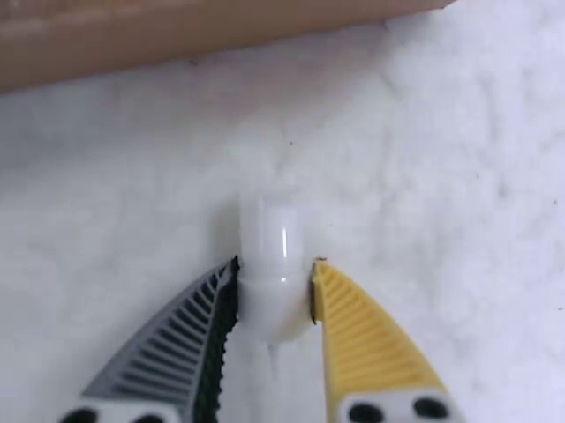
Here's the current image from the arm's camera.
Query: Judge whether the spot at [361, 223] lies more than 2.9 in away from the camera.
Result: yep
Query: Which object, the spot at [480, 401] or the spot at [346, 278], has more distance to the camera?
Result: the spot at [480, 401]
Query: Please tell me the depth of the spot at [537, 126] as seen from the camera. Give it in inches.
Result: 5.7 in
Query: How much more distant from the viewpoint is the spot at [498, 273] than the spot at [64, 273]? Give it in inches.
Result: 1.0 in
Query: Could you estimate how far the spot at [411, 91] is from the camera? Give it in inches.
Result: 5.4 in
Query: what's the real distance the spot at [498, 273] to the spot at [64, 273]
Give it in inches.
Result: 5.9 in
